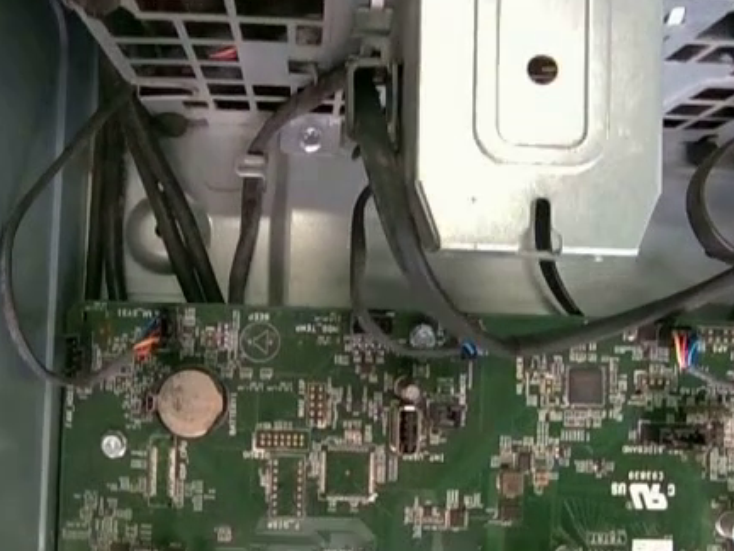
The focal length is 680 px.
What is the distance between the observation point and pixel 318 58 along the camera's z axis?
0.175 m

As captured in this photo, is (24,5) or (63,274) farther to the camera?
(63,274)

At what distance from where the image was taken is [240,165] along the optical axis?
0.221m

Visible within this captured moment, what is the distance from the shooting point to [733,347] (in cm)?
22.1

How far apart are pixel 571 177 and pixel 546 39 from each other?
0.090 feet

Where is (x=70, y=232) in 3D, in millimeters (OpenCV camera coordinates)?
(-94, -14, 207)

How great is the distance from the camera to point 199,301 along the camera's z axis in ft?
0.704

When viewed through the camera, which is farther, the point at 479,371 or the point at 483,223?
the point at 479,371

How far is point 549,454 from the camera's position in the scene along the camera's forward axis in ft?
0.696

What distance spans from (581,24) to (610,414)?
0.413 feet

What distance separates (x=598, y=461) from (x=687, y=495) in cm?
3.0

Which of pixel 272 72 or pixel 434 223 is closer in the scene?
pixel 434 223

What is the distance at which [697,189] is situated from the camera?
0.696ft

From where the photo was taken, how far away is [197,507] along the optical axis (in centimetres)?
20.0

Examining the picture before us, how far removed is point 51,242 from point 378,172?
10.9cm

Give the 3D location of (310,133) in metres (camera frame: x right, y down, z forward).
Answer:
(-0.019, -0.046, 0.224)

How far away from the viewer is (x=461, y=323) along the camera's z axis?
166mm
